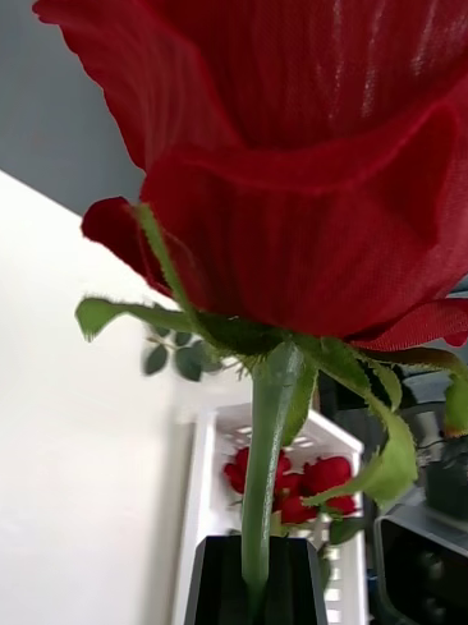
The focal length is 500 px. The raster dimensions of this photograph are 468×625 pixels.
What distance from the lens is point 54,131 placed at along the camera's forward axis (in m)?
1.593

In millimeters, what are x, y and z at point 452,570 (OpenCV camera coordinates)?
(69, 82, 155)

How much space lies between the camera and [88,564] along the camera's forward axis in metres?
0.476

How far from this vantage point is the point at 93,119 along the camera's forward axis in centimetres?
175.1

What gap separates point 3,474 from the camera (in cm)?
43.2

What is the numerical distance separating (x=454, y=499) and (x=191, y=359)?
20.40 inches

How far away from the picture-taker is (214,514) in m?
0.621

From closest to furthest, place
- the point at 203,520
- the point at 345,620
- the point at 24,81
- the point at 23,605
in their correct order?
the point at 23,605 < the point at 203,520 < the point at 345,620 < the point at 24,81

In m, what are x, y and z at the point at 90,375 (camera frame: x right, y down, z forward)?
(-0.149, 0.065, 0.532)

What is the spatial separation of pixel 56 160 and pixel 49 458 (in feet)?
4.324

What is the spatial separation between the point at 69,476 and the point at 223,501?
0.227m

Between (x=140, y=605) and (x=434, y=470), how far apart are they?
1.470 feet

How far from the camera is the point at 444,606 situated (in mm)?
160

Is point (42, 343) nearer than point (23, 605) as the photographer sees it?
No

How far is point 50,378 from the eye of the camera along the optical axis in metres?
0.492

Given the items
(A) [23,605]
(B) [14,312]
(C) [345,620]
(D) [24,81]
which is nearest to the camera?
(A) [23,605]

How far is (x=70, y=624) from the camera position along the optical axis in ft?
1.469

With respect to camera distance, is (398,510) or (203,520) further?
(203,520)

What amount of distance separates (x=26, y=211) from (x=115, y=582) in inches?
14.90

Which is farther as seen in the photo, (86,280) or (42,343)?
(86,280)

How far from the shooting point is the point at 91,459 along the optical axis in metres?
0.508

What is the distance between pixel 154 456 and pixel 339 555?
0.319 m

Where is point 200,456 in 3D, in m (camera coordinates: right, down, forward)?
(-0.039, 0.168, 0.590)
